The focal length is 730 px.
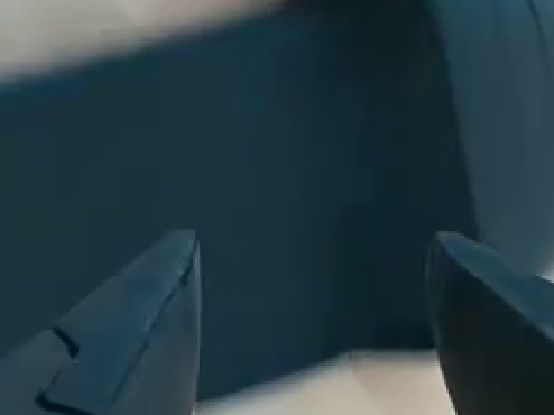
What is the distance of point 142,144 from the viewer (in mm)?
170

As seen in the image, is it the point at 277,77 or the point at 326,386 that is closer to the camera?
the point at 277,77

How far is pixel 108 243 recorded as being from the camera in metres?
0.16

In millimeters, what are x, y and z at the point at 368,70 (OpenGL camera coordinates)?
(22, 33, -172)

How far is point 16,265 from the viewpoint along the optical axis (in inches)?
6.07

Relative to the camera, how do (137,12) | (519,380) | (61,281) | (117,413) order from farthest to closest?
(137,12)
(61,281)
(519,380)
(117,413)

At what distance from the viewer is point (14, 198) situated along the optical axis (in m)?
0.15

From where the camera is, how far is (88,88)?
165mm

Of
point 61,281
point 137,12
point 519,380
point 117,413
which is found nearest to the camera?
point 117,413

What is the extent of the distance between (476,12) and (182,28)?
0.243 feet

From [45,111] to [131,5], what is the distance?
3.9cm

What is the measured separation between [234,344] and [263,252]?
0.076 feet

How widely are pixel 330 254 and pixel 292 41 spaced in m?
0.05

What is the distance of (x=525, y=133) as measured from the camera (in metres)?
0.18

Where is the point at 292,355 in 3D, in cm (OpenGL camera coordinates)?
(0.4, -3.6, -18.6)

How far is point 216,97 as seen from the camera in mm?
176

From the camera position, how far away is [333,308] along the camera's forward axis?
0.18m

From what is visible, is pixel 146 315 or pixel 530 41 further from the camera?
pixel 530 41

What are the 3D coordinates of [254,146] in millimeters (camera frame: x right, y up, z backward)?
(-6, 15, -178)

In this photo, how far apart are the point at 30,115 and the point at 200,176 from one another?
0.04 meters

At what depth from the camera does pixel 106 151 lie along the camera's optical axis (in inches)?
6.53

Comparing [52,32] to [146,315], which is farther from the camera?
[52,32]
